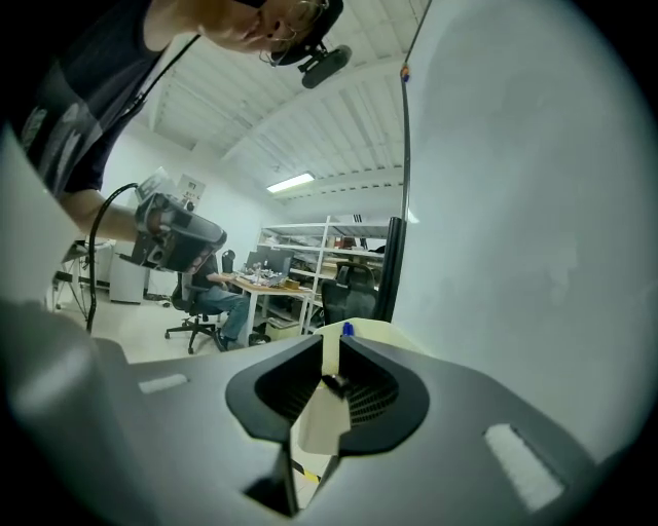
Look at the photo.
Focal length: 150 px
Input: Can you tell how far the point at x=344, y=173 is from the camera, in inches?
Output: 96.8 inches
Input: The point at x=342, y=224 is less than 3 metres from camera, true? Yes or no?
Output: yes
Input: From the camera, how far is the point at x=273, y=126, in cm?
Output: 161.7 centimetres
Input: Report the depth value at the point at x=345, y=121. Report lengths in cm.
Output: 146.7 centimetres
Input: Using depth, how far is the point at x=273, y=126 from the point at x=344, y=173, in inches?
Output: 52.5 inches
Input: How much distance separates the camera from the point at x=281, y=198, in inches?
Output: 140.8 inches
